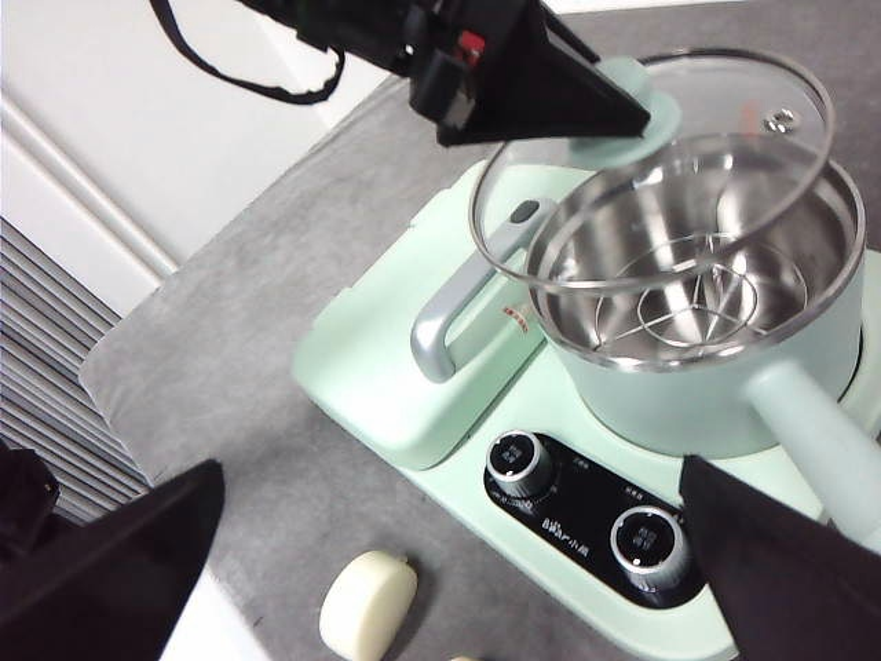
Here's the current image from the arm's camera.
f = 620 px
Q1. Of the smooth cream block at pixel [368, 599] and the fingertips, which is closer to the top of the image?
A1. The fingertips

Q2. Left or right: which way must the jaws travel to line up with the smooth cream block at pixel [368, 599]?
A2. Left

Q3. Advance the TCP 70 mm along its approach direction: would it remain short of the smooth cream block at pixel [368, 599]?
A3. Yes

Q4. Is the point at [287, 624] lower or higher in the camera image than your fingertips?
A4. Lower

